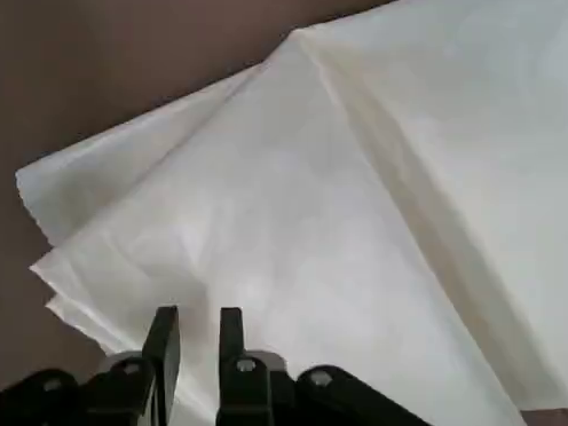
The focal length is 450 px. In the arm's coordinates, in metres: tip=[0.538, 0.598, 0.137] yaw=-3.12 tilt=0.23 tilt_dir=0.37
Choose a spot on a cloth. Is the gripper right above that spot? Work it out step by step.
Cloth: at (316, 227)
Going straight down, the gripper lands at: (250, 233)
Offset right in the image ~ 0.037 m
Offset up in the image ~ 0.004 m
Image right, in the arm's axes = (cos(yaw), sin(yaw)) = (cos(-3.12), sin(-3.12)) = (-1.000, -0.022)
Image up, in the arm's axes = (-sin(yaw), cos(yaw)) = (0.022, -1.000)
Move = offset right * image right + offset up * image up = 0.037 * (-1.000, -0.022) + 0.004 * (0.022, -1.000) = (-0.037, -0.005) m
Target = tip + move = (0.538, 0.598) + (-0.037, -0.005) = (0.501, 0.593) m
Length of the move = sqrt((-0.037)**2 + (-0.005)**2) = 0.037 m
Lined up (within 0.02 m)? 0.037 >= 0.02, so no
